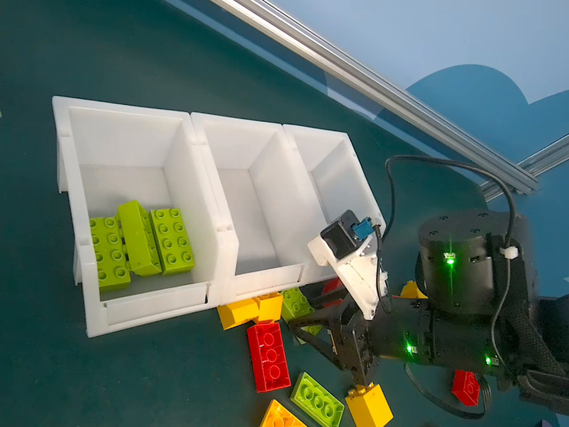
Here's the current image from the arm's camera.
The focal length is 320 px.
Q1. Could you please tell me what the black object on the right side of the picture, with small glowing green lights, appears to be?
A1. A robotic arm

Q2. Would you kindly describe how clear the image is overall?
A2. The image is fairly clear, though a little soft in its fine detail.

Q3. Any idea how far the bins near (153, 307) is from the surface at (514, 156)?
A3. 950 millimetres.

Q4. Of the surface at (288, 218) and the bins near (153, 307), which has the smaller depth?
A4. The bins near (153, 307).

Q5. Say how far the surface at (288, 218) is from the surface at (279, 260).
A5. 54 millimetres.

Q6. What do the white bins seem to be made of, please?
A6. Plastic

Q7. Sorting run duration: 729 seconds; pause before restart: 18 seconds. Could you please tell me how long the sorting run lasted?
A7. The sorting run lasted 729 seconds.

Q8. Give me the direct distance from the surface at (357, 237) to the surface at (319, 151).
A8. 201 millimetres.

